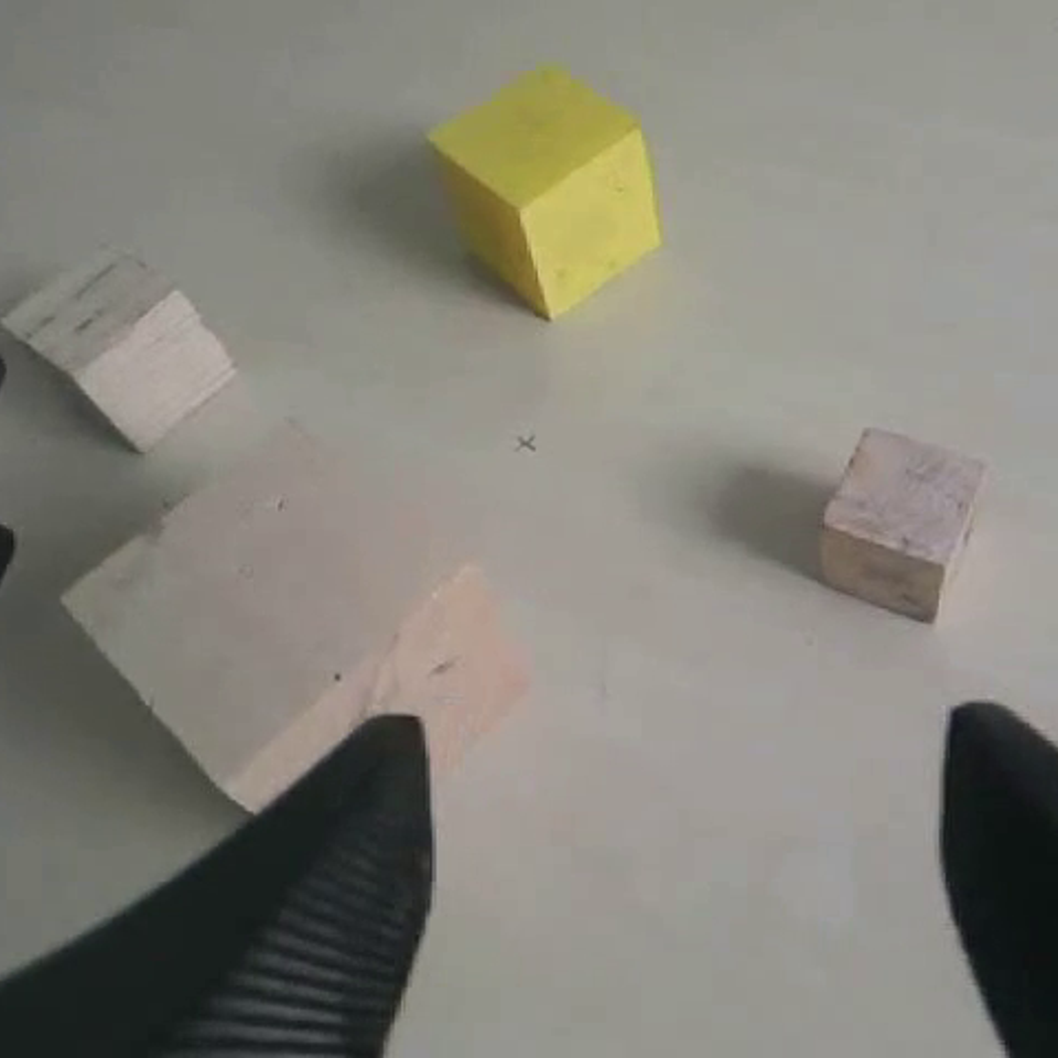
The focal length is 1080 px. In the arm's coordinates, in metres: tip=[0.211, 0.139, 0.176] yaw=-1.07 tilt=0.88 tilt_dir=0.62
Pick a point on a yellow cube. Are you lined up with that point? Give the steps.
Yellow cube: at (547, 170)
Where the gripper would land, going straight down: (764, 979)
Error right in the image ≈ -0.067 m
Error up in the image ≈ 0.265 m
Image right, in the arm's axes = (cos(yaw), sin(yaw)) = (cos(-1.07), sin(-1.07)) = (0.480, -0.877)
Image up, in the arm's axes = (-sin(yaw), cos(yaw)) = (0.877, 0.480)
Move = error right × image right + error up × image up = -0.067 × (0.480, -0.877) + 0.265 × (0.877, 0.480) = (0.200, 0.186) m
New position = tip + move = (0.211, 0.139) + (0.200, 0.186) = (0.411, 0.325) m
Distance to move = √(0.200² + 0.186²) = 0.273 m
Lined up (within 0.02 m)? 0.273 ≥ 0.02, so no
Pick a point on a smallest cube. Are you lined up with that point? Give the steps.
Smallest cube: at (900, 512)
Where the gripper would land, going straight down: (764, 979)
Error right in the image ≈ 0.046 m
Error up in the image ≈ 0.122 m
Image right, in the arm's axes = (cos(yaw), sin(yaw)) = (cos(-1.07), sin(-1.07)) = (0.480, -0.877)
Image up, in the arm's axes = (-sin(yaw), cos(yaw)) = (0.877, 0.480)
Move = error right × image right + error up × image up = 0.046 × (0.480, -0.877) + 0.122 × (0.877, 0.480) = (0.129, 0.018) m
New position = tip + move = (0.211, 0.139) + (0.129, 0.018) = (0.340, 0.157) m
Distance to move = √(0.129² + 0.018²) = 0.130 m
Lined up (within 0.02 m)? 0.130 ≥ 0.02, so no
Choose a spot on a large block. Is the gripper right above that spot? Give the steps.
Large block: at (296, 605)
Where the gripper would land, going straight down: (764, 979)
Error right in the image ≈ -0.114 m
Error up in the image ≈ 0.082 m
Image right, in the arm's axes = (cos(yaw), sin(yaw)) = (cos(-1.07), sin(-1.07)) = (0.480, -0.877)
Image up, in the arm's axes = (-sin(yaw), cos(yaw)) = (0.877, 0.480)
Move = error right × image right + error up × image up = -0.114 × (0.480, -0.877) + 0.082 × (0.877, 0.480) = (0.017, 0.139) m
New position = tip + move = (0.211, 0.139) + (0.017, 0.139) = (0.228, 0.278) m
Distance to move = √(0.017² + 0.139²) = 0.140 m
Lined up (within 0.02 m)? 0.140 ≥ 0.02, so no
